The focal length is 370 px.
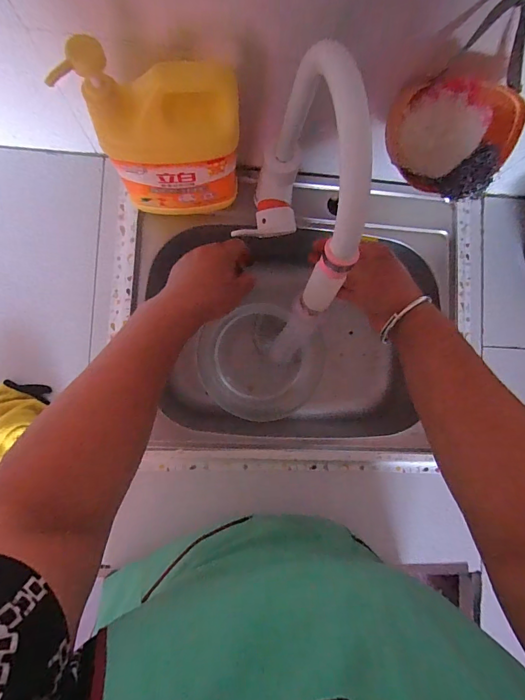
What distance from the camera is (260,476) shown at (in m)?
0.551

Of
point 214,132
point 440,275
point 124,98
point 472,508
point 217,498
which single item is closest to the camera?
point 472,508

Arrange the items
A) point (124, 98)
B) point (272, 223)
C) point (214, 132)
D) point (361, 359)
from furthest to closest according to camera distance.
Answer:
1. point (361, 359)
2. point (272, 223)
3. point (214, 132)
4. point (124, 98)

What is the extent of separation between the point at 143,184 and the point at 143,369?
26.9 centimetres

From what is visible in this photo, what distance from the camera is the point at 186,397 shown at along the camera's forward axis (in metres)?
0.612

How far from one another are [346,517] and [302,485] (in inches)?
3.30

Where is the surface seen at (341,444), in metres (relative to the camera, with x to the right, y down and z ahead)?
(0.119, 0.143, 0.562)

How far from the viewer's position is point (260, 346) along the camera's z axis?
28.08 inches

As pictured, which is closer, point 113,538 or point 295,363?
point 113,538

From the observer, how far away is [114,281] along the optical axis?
1.780ft

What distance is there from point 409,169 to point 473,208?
0.307 meters

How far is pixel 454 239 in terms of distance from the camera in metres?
0.590

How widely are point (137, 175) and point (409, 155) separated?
29.4 cm

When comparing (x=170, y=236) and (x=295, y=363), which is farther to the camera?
(x=295, y=363)

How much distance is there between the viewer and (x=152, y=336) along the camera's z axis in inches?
12.00

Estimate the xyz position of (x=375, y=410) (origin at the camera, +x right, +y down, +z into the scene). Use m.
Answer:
(0.183, 0.098, 0.602)

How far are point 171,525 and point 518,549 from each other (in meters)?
0.442

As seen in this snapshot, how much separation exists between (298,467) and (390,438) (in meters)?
0.144

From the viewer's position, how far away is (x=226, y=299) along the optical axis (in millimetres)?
368

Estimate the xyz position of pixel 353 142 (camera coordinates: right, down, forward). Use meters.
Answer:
(0.060, -0.138, 0.246)

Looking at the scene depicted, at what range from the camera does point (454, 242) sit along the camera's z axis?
0.589m

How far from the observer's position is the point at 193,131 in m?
0.378

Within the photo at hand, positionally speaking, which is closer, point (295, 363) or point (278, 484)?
point (278, 484)
